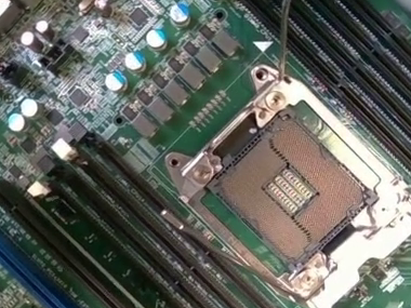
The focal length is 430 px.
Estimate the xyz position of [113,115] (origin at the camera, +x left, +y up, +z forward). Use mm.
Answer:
(44, 18, 200)

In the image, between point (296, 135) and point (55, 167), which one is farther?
point (296, 135)

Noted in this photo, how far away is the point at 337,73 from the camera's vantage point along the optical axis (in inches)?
7.90

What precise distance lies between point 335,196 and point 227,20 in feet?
0.31

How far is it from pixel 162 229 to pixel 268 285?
5.7 cm

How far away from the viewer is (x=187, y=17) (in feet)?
0.63

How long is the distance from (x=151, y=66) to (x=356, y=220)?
11.9 centimetres

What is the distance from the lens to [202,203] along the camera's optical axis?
0.661 ft

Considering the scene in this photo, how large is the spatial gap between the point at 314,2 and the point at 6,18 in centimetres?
13.8

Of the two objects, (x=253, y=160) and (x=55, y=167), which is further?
(x=253, y=160)

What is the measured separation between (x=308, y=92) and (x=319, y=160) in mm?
32

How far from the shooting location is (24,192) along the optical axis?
0.648 ft

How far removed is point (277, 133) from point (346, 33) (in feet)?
0.17

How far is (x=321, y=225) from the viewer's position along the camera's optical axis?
0.20 meters

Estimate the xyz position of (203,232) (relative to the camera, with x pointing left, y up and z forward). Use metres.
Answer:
(0.001, -0.038, 0.202)

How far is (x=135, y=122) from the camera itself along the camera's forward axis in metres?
0.19

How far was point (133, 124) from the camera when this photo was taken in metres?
0.19

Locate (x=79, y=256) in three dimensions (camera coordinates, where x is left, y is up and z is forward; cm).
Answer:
(6.0, -4.9, 19.4)

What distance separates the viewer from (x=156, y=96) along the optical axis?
20.0 cm

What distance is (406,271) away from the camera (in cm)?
20.8
